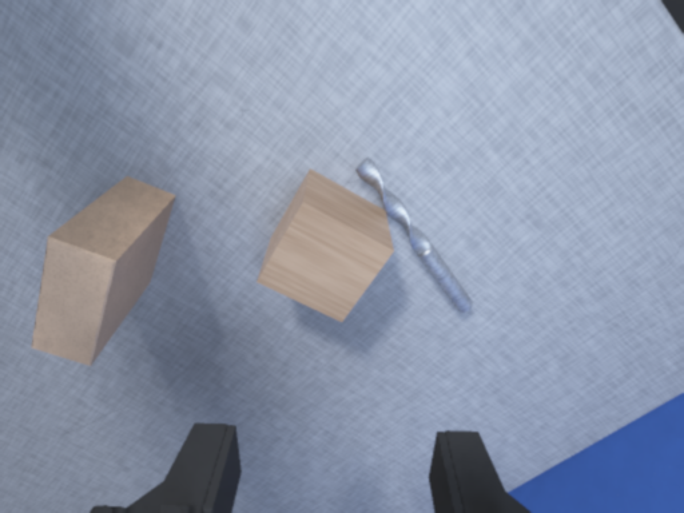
Operator: Between the cube at (x=326, y=247) and point (x=380, y=434), which is at greater depth?
Robot: point (x=380, y=434)
Operator: The box at (x=99, y=269) or point (x=203, y=60), which one's closer?
Robot: box at (x=99, y=269)
Operator: how far away is the cube at (x=326, y=247) from the box at (x=99, y=269)
(in cm) Digits only.
Robot: 9.6
Operator: Find how much deeper point (x=285, y=446) is than point (x=26, y=92) in this image. (in cm) Digits only.
Robot: 12.8
Operator: What distance is there between point (x=469, y=50) and point (x=203, y=60)? (in cm) Digits only.
Robot: 12.7
Operator: Please determine how far apart point (x=198, y=238) and point (x=56, y=420) are. (in cm) Digits only.
Robot: 20.2
